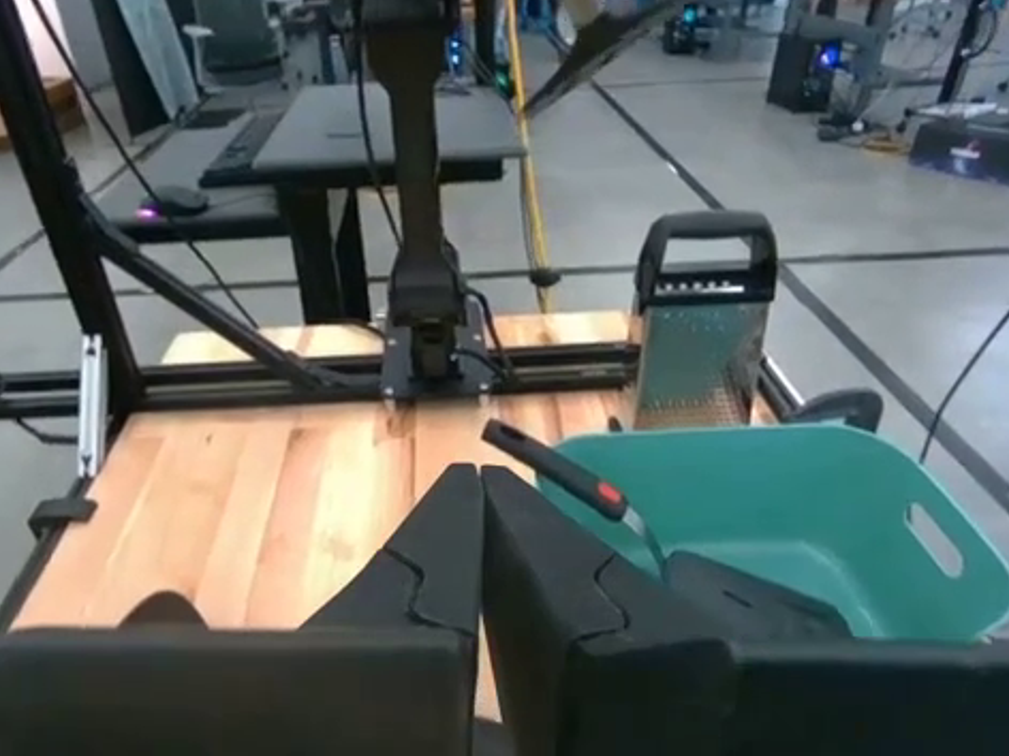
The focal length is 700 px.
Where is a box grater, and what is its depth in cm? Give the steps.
Pixel: (700, 308)
Edge pixels: (635, 315), (765, 326)
Apparent size = √((765 - 635)² + (326 - 315)²) = 130 px
Real size ≈ 11.6 cm
Distance from the camera = focal length · real size / apparent size = 700 · 11.6 / 130 = 62.5 cm
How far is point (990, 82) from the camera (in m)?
4.318
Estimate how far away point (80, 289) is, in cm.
72.4
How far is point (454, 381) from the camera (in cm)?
79.3
